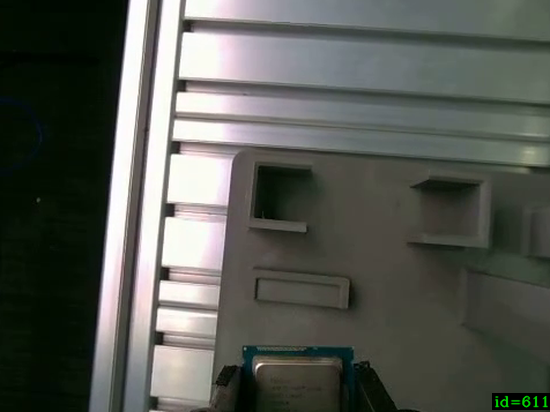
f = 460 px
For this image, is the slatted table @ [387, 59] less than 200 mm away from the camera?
no
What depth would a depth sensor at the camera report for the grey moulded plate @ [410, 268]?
272 mm
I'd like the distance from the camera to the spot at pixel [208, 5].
294 mm
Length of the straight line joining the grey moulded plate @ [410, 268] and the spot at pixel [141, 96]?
200 mm
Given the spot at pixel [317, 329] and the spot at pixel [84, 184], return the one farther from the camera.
the spot at pixel [84, 184]
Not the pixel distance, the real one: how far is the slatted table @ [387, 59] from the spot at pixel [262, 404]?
224 mm
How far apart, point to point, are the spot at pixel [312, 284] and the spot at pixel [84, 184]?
1042 mm
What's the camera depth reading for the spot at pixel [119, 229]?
287 mm
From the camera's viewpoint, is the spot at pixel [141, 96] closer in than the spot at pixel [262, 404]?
no
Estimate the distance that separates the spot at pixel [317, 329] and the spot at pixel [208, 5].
216 mm
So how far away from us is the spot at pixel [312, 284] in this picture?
265 mm
